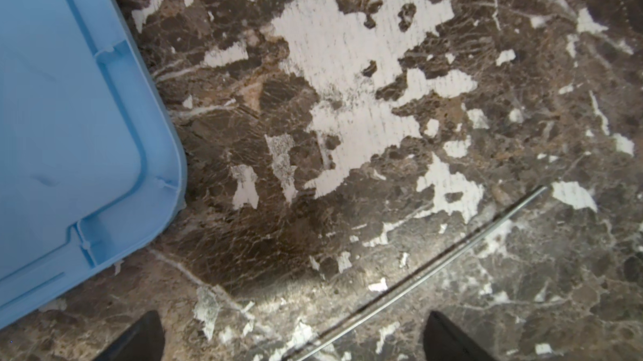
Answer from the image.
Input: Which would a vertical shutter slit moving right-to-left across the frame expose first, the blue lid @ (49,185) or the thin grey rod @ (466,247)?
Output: the thin grey rod
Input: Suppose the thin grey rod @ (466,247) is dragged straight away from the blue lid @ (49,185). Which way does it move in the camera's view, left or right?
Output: right
